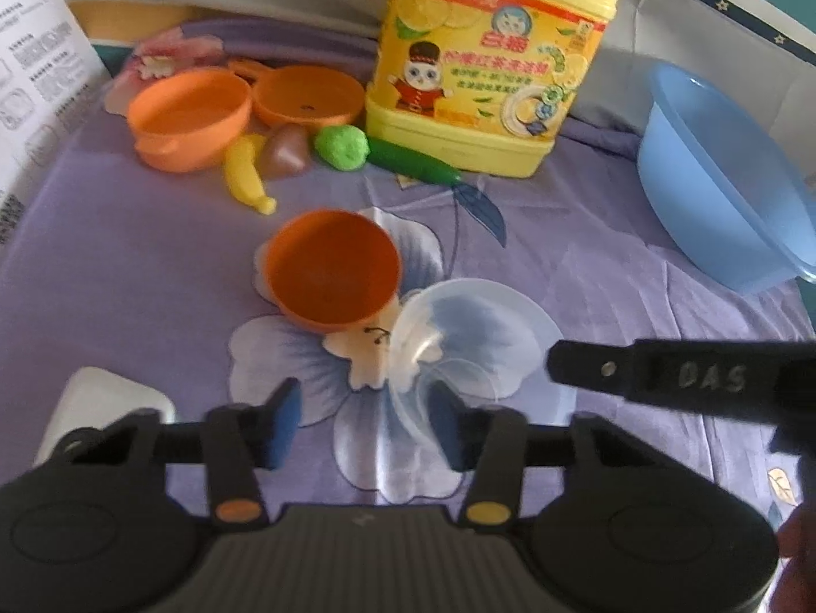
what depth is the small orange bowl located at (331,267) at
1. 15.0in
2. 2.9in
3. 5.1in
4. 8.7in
4
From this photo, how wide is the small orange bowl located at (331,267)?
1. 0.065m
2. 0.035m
1
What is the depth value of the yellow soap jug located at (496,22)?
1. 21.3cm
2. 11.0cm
1
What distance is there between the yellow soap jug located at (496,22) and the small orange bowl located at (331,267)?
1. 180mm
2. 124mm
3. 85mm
1
